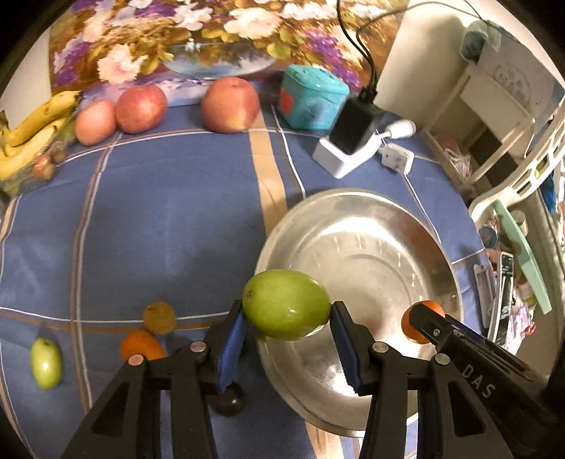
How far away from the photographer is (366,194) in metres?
0.21

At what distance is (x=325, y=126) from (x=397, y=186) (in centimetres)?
14.3

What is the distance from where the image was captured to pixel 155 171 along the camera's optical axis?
0.649 ft

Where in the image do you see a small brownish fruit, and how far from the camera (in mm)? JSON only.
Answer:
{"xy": [159, 317], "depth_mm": 131}

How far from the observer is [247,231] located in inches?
7.62

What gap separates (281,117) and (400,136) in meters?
0.25

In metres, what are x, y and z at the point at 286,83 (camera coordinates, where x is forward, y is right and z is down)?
(0.241, 0.001, -0.232)

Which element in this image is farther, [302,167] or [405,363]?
[302,167]

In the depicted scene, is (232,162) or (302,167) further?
(302,167)

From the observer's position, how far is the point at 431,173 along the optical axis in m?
0.35

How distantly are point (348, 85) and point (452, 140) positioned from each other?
0.37 meters

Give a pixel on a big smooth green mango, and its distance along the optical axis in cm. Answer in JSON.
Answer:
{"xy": [286, 304], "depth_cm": 10.2}

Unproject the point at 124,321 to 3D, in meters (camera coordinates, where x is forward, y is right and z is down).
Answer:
(0.136, -0.134, 0.061)

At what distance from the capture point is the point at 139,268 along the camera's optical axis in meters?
0.16

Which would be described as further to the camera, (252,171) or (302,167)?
(302,167)

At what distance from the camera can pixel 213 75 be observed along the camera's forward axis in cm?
23.6

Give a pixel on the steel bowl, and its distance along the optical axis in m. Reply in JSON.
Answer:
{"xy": [357, 219], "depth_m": 0.224}

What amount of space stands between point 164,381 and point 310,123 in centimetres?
32.6

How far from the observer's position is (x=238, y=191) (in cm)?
20.9

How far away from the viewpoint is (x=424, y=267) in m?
0.22

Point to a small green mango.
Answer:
[45, 363]
